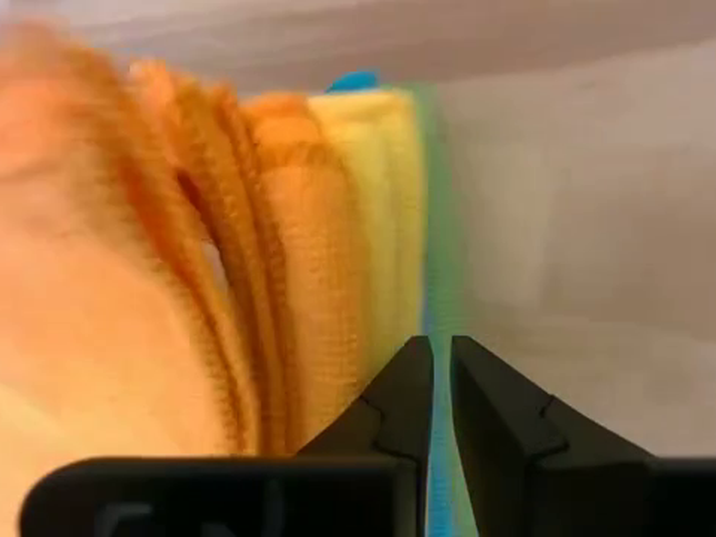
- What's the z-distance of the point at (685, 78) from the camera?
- 111 millimeters
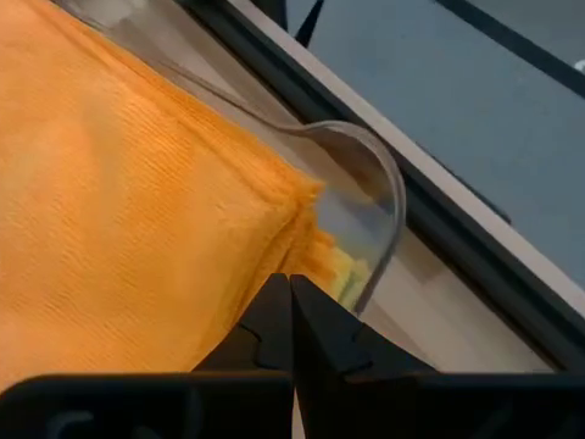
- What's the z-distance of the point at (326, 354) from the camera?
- 68 millimeters
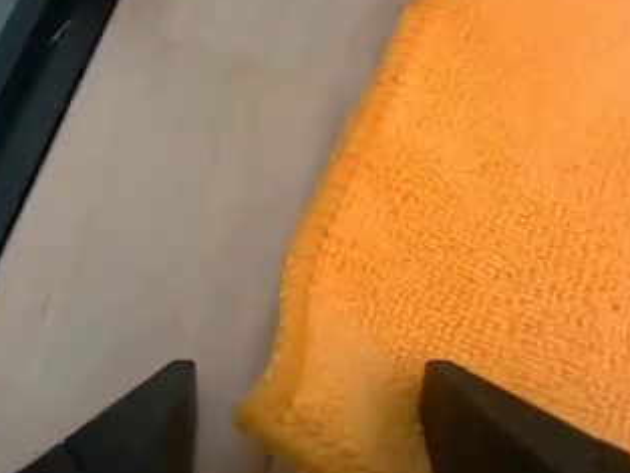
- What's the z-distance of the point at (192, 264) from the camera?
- 114 millimeters
